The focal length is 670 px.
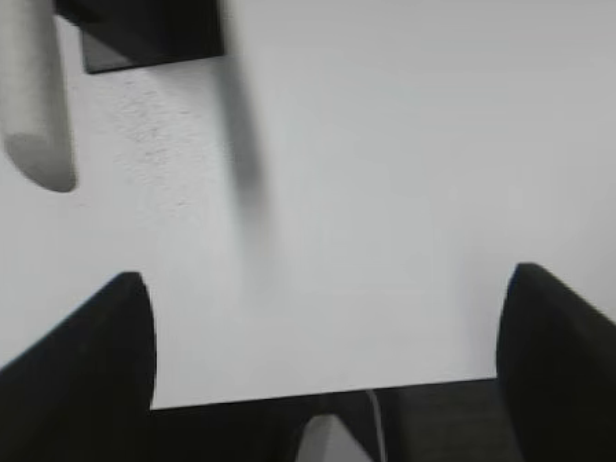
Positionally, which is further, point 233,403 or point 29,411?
point 233,403

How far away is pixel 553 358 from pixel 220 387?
0.940ft

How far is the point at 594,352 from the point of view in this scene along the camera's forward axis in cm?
8.8

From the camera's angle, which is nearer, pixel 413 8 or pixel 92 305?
pixel 92 305

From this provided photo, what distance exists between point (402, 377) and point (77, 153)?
0.212 m

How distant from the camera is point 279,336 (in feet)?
1.181

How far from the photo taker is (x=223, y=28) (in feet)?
1.190

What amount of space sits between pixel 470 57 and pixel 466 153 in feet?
0.167

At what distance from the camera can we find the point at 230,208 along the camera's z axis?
1.190ft

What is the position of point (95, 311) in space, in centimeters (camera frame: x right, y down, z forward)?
(-3.1, 1.2, 10.3)

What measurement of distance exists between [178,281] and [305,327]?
0.073 m

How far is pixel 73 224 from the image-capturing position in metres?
0.374

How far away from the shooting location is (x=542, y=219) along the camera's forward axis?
341 mm

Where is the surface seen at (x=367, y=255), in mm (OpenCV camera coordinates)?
(31, 13, 353)

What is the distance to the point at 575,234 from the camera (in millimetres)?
339

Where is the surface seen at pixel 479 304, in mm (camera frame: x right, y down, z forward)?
(88, 38, 346)

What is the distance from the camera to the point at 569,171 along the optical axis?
339 mm

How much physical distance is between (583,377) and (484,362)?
0.268m

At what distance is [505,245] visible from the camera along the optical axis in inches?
13.53

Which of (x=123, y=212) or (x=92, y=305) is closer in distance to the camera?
(x=92, y=305)

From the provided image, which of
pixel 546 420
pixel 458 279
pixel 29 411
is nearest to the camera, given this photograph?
pixel 29 411

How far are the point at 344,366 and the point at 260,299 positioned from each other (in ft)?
0.184

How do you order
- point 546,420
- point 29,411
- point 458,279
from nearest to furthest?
point 29,411 < point 546,420 < point 458,279
